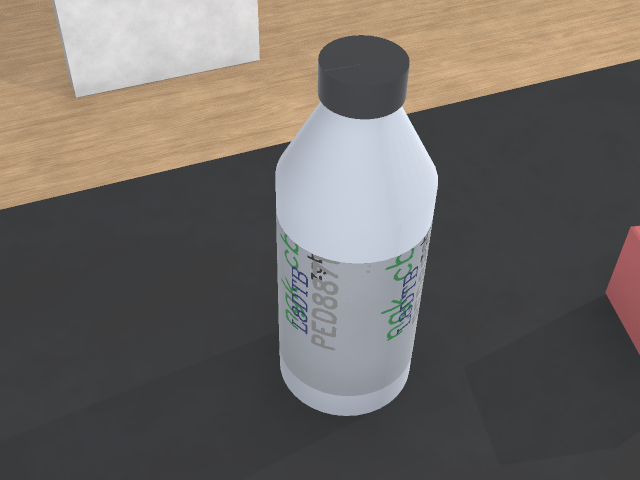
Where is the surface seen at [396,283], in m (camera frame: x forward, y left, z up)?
(0.317, -0.029, -0.016)

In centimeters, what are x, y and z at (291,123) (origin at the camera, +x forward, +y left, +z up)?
(155.1, 5.2, 21.3)

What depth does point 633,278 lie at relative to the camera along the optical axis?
1.295 ft

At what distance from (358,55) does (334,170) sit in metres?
0.039

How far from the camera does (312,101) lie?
5.251 ft

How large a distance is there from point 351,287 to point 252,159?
0.655 feet

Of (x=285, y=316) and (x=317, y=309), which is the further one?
(x=285, y=316)

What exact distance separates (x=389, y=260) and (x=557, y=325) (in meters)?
0.142

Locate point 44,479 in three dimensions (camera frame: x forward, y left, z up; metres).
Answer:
(0.347, 0.112, -0.098)

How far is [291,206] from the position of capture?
11.80 inches

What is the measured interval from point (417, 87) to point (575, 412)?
4.329ft

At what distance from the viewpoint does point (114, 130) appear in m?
1.527

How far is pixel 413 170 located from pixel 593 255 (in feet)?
0.618

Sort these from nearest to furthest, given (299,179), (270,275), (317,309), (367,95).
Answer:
1. (367,95)
2. (299,179)
3. (317,309)
4. (270,275)

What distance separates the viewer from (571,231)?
0.456m

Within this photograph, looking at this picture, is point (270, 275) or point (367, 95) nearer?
point (367, 95)

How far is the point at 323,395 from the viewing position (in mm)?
364

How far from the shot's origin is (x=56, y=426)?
36.5cm

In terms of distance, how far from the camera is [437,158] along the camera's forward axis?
1.634 ft

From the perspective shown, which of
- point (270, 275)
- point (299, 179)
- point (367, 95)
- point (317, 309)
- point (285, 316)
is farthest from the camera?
point (270, 275)

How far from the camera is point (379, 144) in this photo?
0.284m

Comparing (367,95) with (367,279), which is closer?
(367,95)

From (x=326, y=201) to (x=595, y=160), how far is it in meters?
0.265
